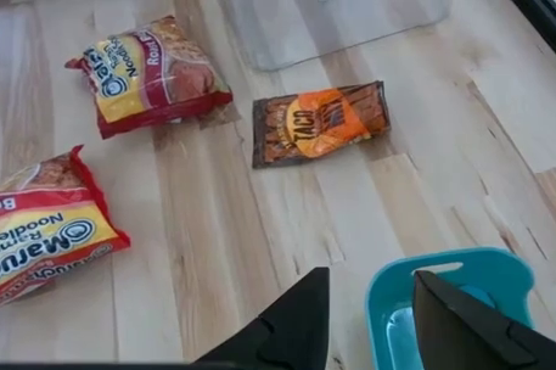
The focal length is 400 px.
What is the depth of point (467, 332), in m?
0.071
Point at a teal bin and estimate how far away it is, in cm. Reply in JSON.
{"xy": [486, 270], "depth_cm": 25.7}
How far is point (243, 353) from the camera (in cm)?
6.2
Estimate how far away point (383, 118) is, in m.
0.331
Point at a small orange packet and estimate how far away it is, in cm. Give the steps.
Pixel: (313, 123)
Edges: (254, 135), (387, 114)
Apparent span = sqrt((387 - 254)^2 + (135 - 114)^2) = 135 px
Physical span ≈ 12.0 cm
Depth = focal length * physical span / apparent span = 400 * 12.0 / 135 = 35.6 cm
